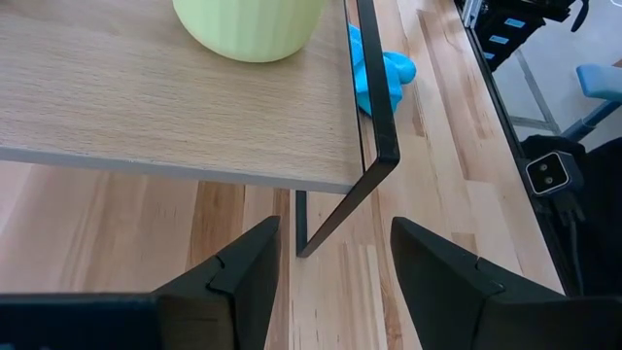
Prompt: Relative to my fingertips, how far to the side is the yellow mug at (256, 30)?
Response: For the yellow mug at (256, 30): 3.9 cm left.

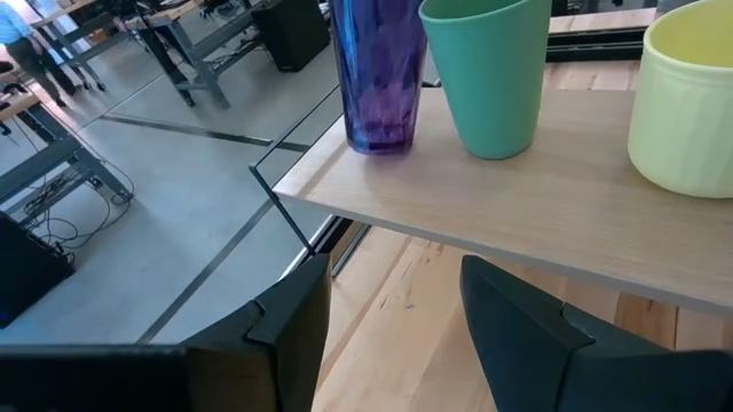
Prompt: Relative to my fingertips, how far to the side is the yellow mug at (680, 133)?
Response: For the yellow mug at (680, 133): 16.1 cm right.

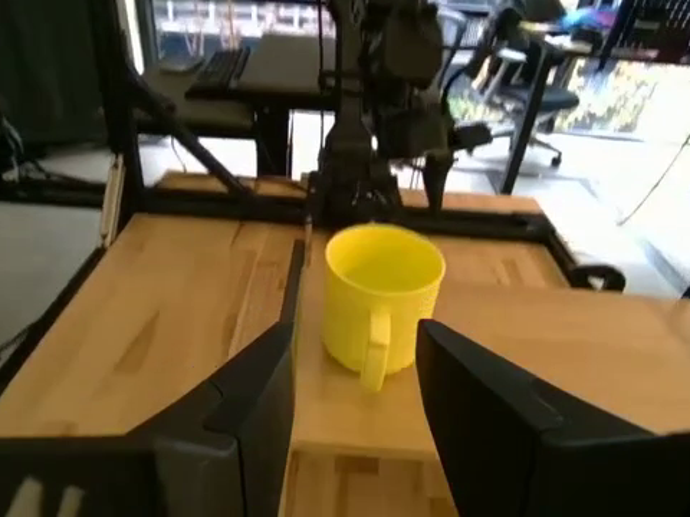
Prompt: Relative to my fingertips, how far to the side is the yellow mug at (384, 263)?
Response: For the yellow mug at (384, 263): 4.1 cm right.

